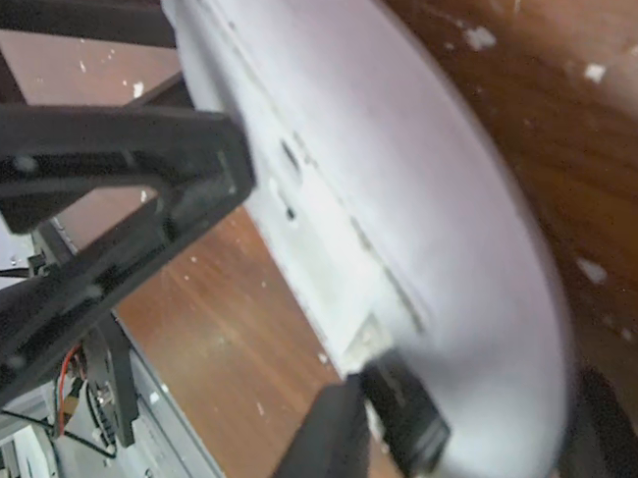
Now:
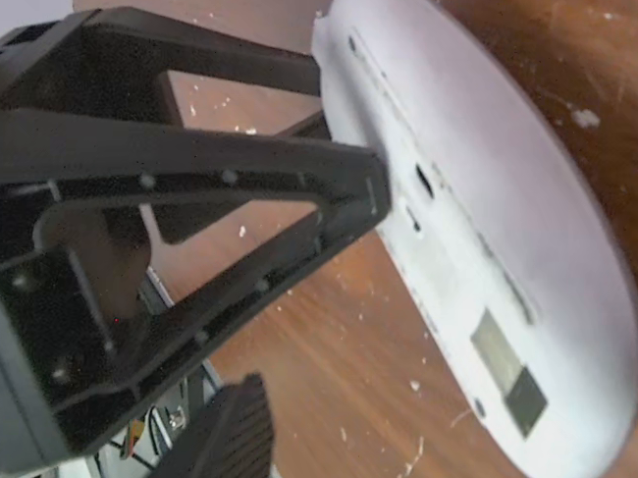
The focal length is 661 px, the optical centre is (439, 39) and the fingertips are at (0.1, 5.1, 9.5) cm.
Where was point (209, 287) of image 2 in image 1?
[24, 299]
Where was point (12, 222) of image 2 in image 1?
out of view
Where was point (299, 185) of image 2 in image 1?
[128, 166]
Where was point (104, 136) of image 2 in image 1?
out of view
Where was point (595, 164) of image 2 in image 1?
[492, 95]
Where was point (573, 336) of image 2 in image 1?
[474, 344]
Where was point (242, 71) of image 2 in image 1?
[80, 23]
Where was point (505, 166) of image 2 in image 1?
[381, 128]
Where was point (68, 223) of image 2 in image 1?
out of view
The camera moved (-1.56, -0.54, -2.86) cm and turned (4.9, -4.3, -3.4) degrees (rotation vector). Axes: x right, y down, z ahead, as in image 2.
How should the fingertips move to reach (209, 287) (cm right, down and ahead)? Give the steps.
Match in image 1: (24, 299)
Lens distortion: small
With the camera's turn undone = (24, 299) rotated by (-4.9, 4.3, 3.4) degrees = (61, 329)
Disparity in x = 61 − 209 = -148 px
Pixels from centre = 61 − 439 = -378 px
Depth = (focal length × move right − pixels from centre × move ahead) / disparity = (661 × (-1.56) − (-378) × (-2.86)) / (-148) = (-1031.16 − 1081.08) / (-148) = -2112.24 / (-148) = 14.3 cm
Right of the camera ≈ -5.0 cm
Down from the camera ≈ 5.0 cm
Offset = (right, down, depth) − fingertips = (-5.0, 5.0, 14.3) − (0.1, 5.1, 9.5) = (-5.1, -0.1, 4.8) cm
If I closed now, would that point be between the fingertips? no
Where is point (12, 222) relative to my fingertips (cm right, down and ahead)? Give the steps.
Match in image 1: out of view, so can't triangulate
Estimated depth ≈ 12.6 cm
Right of the camera ≈ -8.2 cm
Down from the camera ≈ 3.3 cm
Offset = (right, down, depth) − fingertips = (-8.2, 3.3, 12.6) − (0.1, 5.1, 9.5) = (-8.3, -1.8, 3.1) cm
If I closed now, would that point be between the fingertips? no
